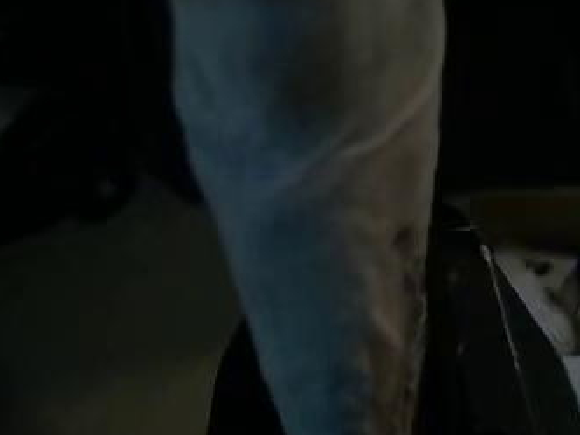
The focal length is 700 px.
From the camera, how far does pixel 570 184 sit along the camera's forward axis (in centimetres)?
93.8

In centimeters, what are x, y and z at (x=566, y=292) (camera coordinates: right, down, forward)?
(32.1, 8.7, 80.4)

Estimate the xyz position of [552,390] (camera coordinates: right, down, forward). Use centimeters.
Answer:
(2.6, 1.7, 7.0)

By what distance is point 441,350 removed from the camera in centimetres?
7.1

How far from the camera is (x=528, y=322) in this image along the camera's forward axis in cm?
7.6

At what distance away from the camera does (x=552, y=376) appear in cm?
7.1

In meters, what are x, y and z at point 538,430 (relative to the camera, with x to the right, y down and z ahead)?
(0.023, 0.020, 0.066)

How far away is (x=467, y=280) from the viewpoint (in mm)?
77

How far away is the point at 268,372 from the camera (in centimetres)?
6.5

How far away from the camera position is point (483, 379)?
6.9cm

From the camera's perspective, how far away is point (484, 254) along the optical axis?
8.1 centimetres

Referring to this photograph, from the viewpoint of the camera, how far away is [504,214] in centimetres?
84.2
